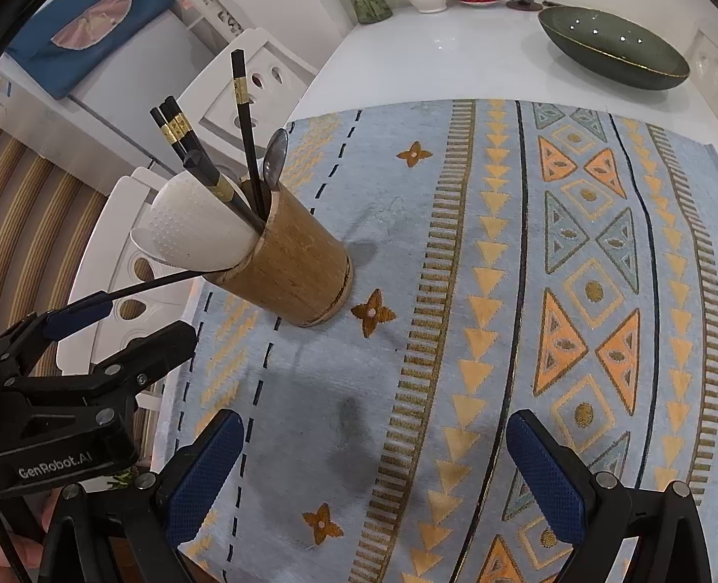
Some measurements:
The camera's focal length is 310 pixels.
Question: From the camera's point of view, how much farther is the spot at pixel (581, 117) than the bamboo holder at (291, 268)? (in cm)
Answer: 4.6

Question: Please report the distance between the lens and the patterned cloth at (469, 344). (in cm)
Answer: 24.2

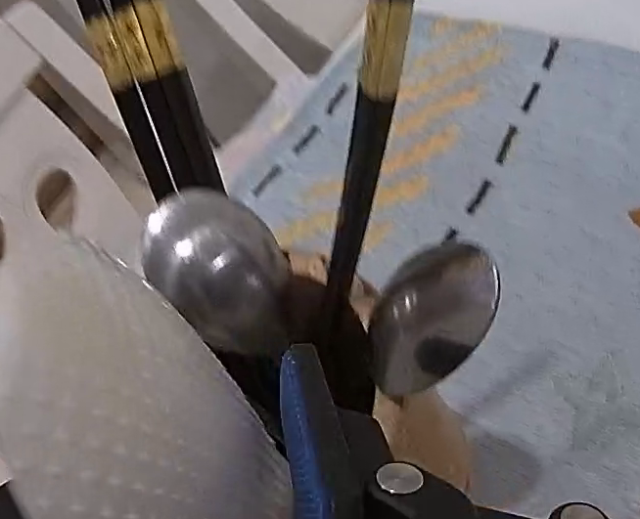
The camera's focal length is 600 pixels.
Question: Please report the distance between the lens and the spot at pixel (559, 352). (in cm)
Answer: 25.9

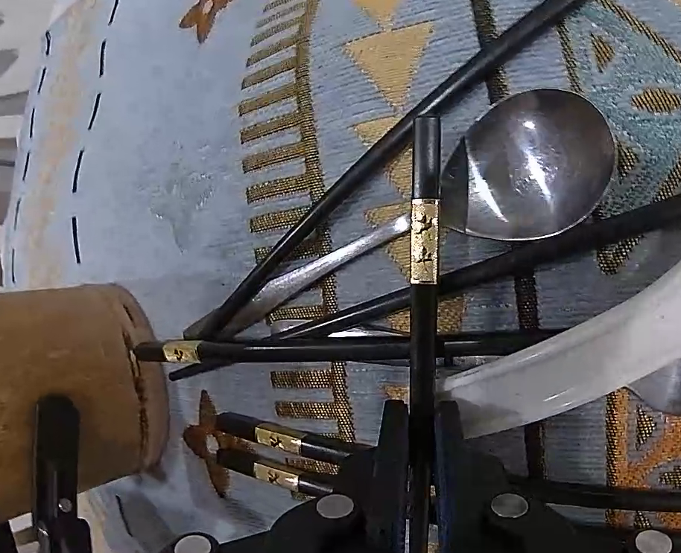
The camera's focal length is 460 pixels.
Question: Please report the distance between the lens and the black chopsticks at (489, 62). (in cm)
Answer: 11.6

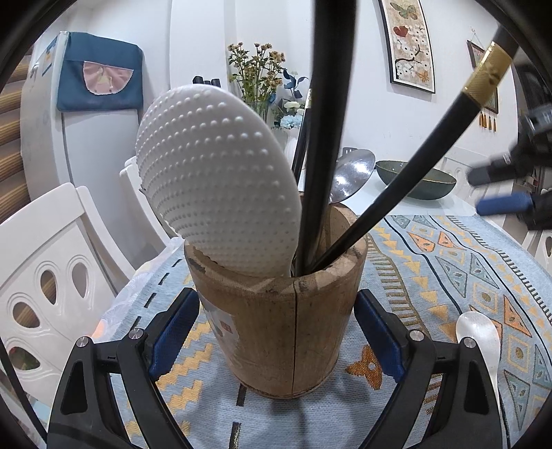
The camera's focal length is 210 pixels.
Question: Please report the distance between the lens and the spot at pixel (221, 181). (in cm)
Answer: 5.3

